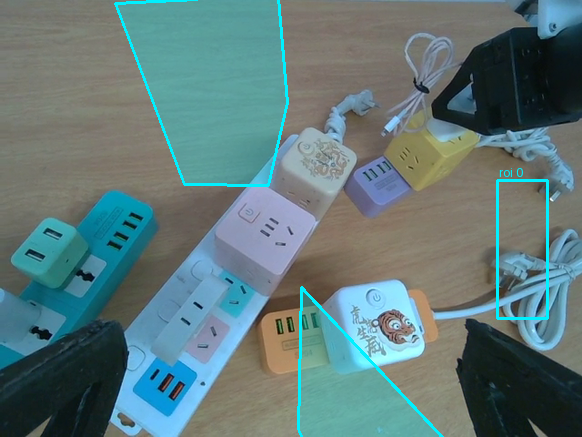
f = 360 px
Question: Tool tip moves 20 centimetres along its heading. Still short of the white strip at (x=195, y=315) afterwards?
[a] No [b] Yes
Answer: a

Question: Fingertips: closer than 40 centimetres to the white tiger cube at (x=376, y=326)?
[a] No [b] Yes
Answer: b

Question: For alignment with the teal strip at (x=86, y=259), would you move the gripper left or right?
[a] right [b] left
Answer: b

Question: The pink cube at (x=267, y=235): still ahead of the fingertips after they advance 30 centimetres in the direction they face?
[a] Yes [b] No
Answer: b

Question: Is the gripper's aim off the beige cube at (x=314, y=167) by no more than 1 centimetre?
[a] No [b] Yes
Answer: a

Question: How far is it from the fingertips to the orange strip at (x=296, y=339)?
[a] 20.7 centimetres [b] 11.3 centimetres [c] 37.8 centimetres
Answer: a

